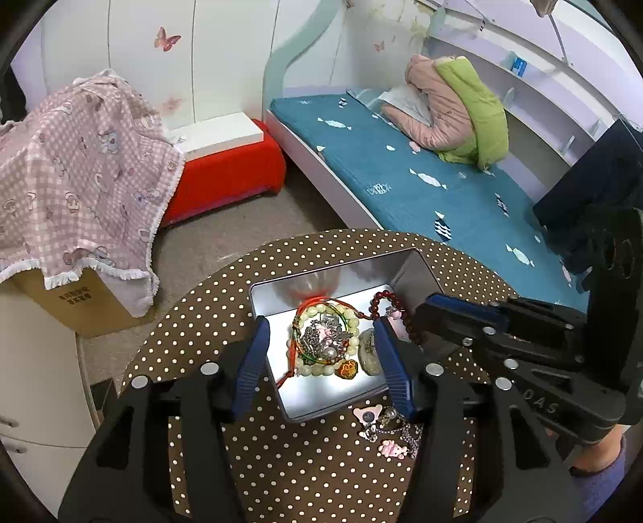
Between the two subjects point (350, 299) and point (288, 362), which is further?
point (350, 299)

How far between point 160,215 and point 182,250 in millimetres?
227

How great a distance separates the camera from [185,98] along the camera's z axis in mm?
870

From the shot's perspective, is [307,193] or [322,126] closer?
[322,126]

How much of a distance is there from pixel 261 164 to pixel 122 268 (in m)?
0.77

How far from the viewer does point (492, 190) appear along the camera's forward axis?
3.309 ft

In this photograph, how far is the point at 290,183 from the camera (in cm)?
137.5

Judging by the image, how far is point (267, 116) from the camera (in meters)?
1.14

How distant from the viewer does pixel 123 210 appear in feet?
2.03

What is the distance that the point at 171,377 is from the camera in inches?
6.58

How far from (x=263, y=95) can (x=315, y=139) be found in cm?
50.0

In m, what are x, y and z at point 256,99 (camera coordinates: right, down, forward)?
(-0.351, -0.854, 1.098)

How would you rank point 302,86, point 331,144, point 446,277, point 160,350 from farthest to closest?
1. point 302,86
2. point 331,144
3. point 446,277
4. point 160,350

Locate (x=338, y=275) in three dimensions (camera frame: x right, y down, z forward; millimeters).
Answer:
(14, 13, 194)

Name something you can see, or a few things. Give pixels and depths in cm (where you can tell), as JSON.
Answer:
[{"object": "teal sheet", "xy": [402, 169], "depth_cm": 91.4}, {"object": "red upholstered bench", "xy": [225, 177], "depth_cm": 101.2}, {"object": "round tabletop", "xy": [281, 463], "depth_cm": 14.5}, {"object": "pale green bead bracelet", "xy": [354, 322]}, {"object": "pale jade-like stone pendant", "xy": [370, 354]}, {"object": "shallow rectangular silver metal tin", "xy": [314, 396], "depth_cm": 18.1}]

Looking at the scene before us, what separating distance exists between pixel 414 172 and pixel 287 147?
588 millimetres

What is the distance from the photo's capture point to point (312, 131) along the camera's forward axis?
971mm

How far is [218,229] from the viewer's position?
1.12m
